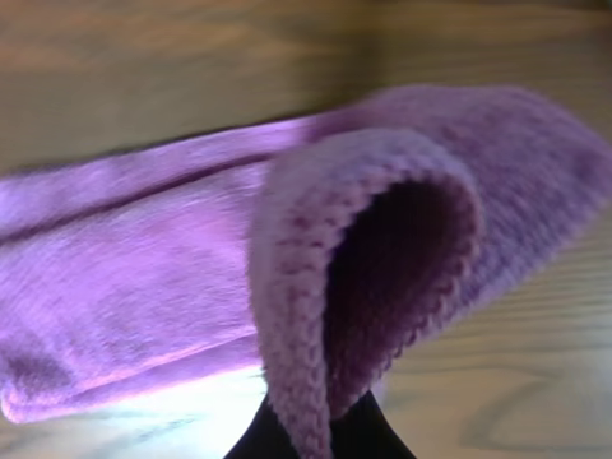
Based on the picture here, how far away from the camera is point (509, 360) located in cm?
22.9

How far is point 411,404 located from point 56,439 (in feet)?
0.63

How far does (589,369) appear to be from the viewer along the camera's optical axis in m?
0.23

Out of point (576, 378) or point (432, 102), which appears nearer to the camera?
point (432, 102)

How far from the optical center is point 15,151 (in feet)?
0.60

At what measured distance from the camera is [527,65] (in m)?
0.19

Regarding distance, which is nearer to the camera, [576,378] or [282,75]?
[282,75]

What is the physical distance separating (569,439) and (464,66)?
22.8 cm

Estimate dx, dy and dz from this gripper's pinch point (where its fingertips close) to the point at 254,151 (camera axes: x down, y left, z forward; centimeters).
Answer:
(-7.0, 2.5, 9.5)

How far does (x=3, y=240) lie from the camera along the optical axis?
0.630 ft

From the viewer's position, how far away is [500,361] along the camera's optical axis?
22.9cm

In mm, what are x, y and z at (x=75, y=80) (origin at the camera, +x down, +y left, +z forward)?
(-64, 99, 177)

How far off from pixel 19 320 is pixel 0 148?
0.273 feet

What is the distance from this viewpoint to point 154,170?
0.19 m

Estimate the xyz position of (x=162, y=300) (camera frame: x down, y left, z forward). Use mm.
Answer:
(35, 70, 204)

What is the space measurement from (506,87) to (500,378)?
6.18 inches

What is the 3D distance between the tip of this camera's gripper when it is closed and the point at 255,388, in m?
0.14

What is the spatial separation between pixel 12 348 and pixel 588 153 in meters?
0.30

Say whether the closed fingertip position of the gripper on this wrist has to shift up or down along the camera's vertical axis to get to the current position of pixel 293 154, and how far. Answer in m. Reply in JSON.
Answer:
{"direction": "up", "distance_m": 0.069}

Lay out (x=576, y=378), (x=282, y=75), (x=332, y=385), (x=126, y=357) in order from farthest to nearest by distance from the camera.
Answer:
(x=576, y=378) > (x=126, y=357) > (x=282, y=75) > (x=332, y=385)

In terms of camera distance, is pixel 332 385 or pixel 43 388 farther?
pixel 43 388

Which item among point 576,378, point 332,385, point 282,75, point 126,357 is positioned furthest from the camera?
point 576,378

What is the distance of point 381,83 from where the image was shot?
187 mm

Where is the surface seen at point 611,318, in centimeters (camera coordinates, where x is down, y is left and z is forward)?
(5.0, -17.1, 22.7)

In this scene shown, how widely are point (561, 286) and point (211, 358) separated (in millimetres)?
191

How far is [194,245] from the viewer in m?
0.20

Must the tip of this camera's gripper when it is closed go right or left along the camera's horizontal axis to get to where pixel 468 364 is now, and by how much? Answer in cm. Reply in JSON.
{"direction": "right", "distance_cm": 8.9}
